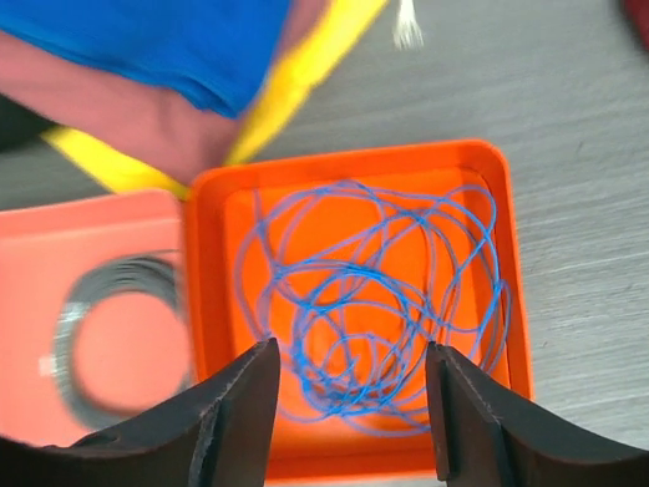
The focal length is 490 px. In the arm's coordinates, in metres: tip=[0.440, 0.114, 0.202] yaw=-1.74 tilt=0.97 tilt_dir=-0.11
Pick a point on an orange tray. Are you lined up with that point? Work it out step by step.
Orange tray: at (324, 451)
Spot straight below the gripper: (383, 350)
Gap right in the picture ≈ -0.039 m
Gap up in the picture ≈ -0.067 m
Picture right, in the arm's axes = (cos(yaw), sin(yaw)) = (cos(-1.74), sin(-1.74)) = (-0.168, -0.986)
Picture up, in the arm's axes = (-sin(yaw), cos(yaw)) = (0.986, -0.168)
Move = gap right × picture right + gap up × picture up = -0.039 × (-0.168, -0.986) + (-0.067) × (0.986, -0.168) = (-0.060, 0.050) m
New position = tip + move = (0.440, 0.114) + (-0.060, 0.050) = (0.380, 0.164) m
Distance to move = √((-0.060)² + 0.050²) = 0.078 m
Lined up (within 0.02 m)? 0.078 ≥ 0.02, so no
